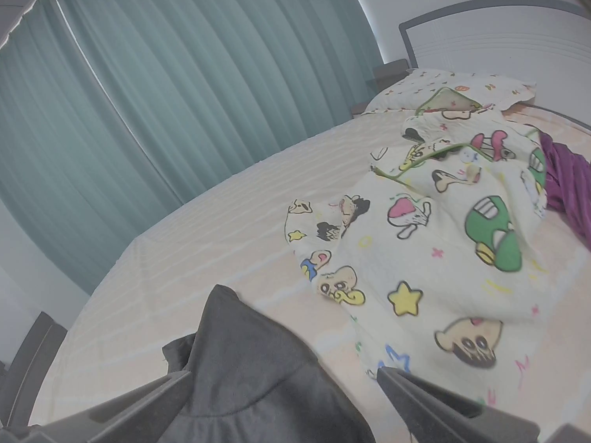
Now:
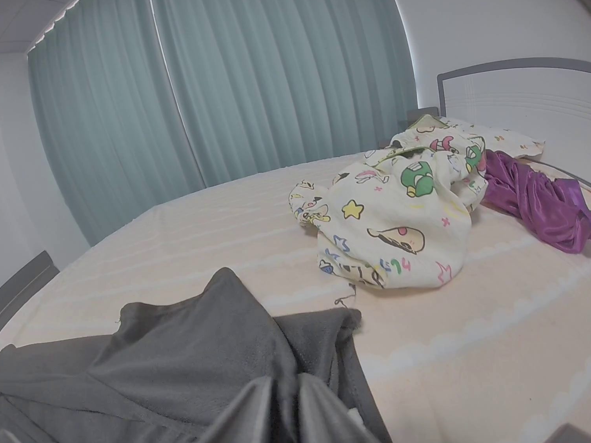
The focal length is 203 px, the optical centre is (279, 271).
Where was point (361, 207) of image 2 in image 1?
[418, 294]
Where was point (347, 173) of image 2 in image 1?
[365, 202]
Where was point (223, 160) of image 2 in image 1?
[191, 169]
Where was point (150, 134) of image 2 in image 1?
[108, 163]
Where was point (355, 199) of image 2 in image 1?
[407, 278]
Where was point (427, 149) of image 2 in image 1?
[469, 148]
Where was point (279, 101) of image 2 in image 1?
[233, 90]
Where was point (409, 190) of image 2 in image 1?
[480, 249]
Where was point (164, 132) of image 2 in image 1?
[121, 157]
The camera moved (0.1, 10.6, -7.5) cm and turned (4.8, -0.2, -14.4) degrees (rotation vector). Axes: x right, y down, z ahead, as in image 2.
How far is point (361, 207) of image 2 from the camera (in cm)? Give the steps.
In image 1: (418, 294)
Lens distortion: too large to triangulate
Depth ≈ 18.3 cm
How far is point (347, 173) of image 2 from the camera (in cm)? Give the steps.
In image 1: (365, 202)
Lens distortion: too large to triangulate
Depth ≈ 25.3 cm
